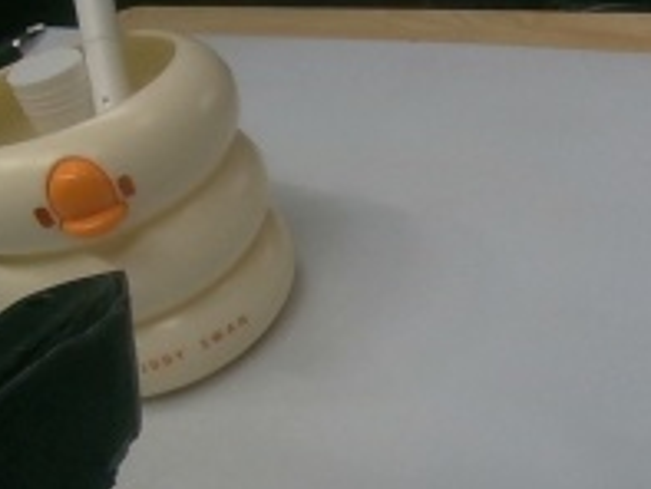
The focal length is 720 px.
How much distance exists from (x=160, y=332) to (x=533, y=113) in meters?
0.209

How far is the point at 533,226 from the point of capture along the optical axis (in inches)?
10.81

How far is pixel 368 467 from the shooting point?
0.686 ft

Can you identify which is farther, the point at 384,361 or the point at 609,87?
the point at 609,87

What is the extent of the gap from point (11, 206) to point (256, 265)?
78 millimetres

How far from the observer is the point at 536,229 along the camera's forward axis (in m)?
0.273

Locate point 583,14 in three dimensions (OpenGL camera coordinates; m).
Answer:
(0.173, 0.154, -0.466)

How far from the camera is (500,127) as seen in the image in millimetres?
339

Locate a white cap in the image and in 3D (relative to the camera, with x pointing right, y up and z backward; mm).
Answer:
[51, 77], at (-88, 54, -246)

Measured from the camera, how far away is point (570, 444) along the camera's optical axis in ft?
0.640

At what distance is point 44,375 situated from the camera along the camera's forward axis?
0.071m

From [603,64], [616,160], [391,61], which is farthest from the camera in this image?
[391,61]

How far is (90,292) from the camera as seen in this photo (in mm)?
84

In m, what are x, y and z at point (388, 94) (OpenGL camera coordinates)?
(0.036, 0.083, -0.399)

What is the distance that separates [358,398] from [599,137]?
170mm

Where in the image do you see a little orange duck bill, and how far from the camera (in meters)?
[84, 196], 0.200 meters

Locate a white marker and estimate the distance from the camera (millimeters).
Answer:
(100, 28), 229 millimeters

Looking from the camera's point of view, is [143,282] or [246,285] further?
[246,285]

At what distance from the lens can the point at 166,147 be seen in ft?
0.690

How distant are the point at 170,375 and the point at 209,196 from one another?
0.200 ft
